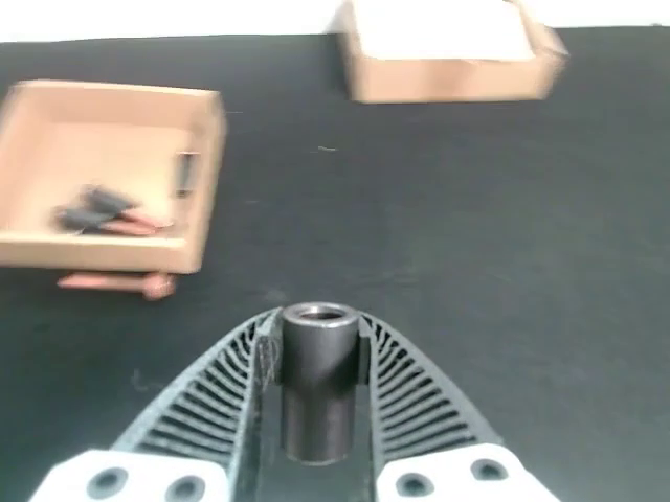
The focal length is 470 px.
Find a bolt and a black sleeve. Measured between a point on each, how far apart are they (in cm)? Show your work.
Bolt: at (115, 282), depth ≈ 34.2 cm
Black sleeve: at (317, 383), depth ≈ 12.1 cm
Offset across the image ≈ 16.0 cm
Depth offset = 34.2 - 12.1 = 22.1 cm
Straight-line distance = √(offset across the image² + depth offset²) = √(16.0² + 22.1²) = 27.3 cm
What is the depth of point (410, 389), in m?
0.100
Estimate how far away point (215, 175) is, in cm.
39.7
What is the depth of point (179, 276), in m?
0.349
